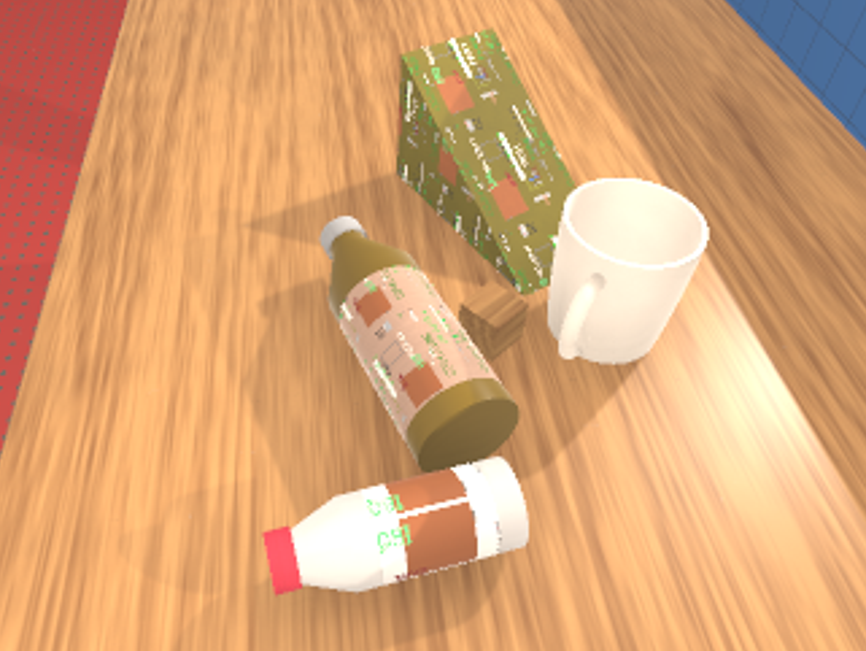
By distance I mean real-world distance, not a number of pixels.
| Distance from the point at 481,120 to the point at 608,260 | 18.1 cm |
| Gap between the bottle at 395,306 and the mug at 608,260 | 4.5 cm |
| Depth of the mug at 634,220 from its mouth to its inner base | 8.4 cm |
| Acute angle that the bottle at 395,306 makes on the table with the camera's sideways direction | 63 degrees |
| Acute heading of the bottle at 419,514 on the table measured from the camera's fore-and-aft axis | 67 degrees |
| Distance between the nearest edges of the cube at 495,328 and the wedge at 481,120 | 3.1 cm |
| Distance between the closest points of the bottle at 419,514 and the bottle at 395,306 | 1.0 cm |
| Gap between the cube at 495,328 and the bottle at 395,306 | 1.3 cm |
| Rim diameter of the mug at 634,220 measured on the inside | 7.8 cm |
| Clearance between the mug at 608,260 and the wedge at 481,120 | 1.0 cm |
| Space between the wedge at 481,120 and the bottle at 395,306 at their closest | 7.2 cm |
